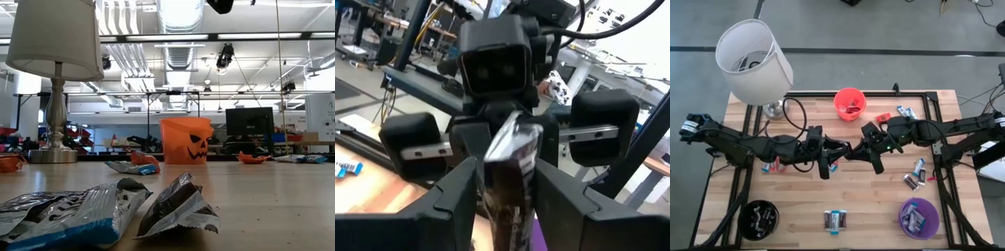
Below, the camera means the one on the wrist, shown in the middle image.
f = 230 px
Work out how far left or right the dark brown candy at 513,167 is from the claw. Right 0.1 centimetres.
